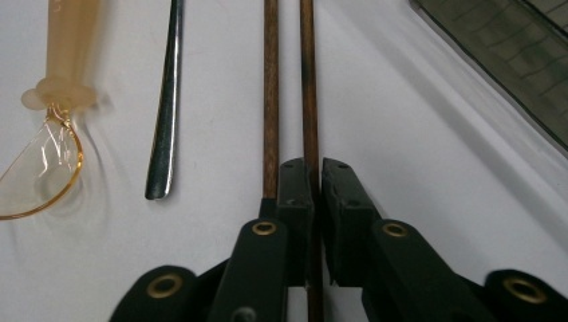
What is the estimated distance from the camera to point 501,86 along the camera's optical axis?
0.410 ft

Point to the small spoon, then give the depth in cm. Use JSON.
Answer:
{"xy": [48, 153], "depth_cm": 11.8}

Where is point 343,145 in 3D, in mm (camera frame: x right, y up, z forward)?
(24, 6, 119)

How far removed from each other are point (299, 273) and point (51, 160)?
0.365 ft

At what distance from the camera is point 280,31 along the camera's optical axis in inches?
5.54

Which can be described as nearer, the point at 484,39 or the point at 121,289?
the point at 121,289

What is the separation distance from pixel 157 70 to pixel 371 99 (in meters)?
0.098

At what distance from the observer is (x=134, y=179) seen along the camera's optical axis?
0.115 metres

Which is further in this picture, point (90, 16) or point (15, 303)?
point (90, 16)

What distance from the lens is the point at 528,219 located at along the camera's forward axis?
0.106 m

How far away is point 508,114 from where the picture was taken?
123 millimetres

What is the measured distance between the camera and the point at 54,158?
0.117 metres

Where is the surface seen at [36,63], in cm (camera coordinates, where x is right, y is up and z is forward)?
(-11.6, 4.6, 13.6)

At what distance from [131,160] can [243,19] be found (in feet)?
0.280

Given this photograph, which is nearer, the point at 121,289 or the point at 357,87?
the point at 121,289

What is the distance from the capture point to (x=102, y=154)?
11.9cm

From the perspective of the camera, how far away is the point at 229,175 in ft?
0.377

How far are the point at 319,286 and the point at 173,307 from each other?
4.7 cm
